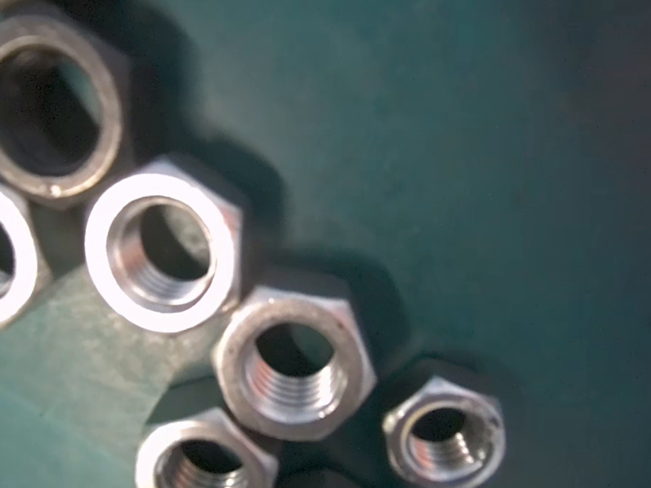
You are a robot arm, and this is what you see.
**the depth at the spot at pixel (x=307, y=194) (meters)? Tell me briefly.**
The spot at pixel (x=307, y=194) sits 0.078 m from the camera.

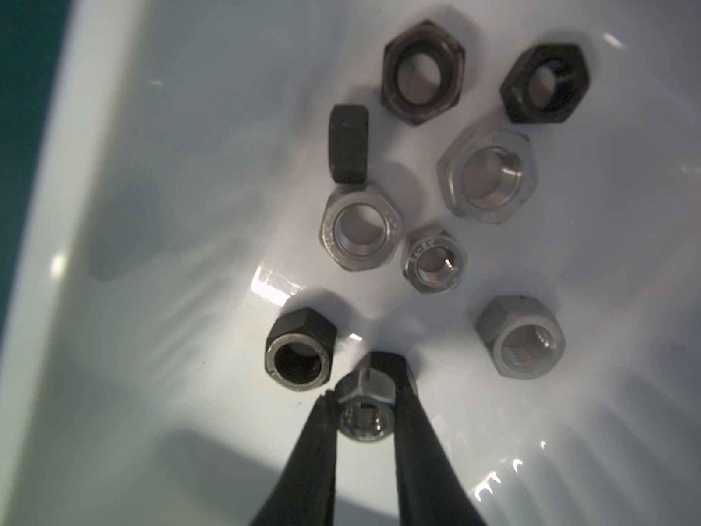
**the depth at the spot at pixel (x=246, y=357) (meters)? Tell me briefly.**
The spot at pixel (x=246, y=357) sits 0.118 m from the camera.

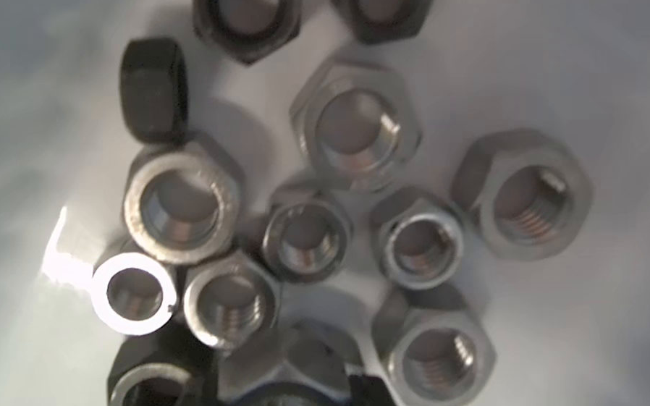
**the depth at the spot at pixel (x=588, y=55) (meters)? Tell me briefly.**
The spot at pixel (x=588, y=55) sits 0.111 m from the camera.

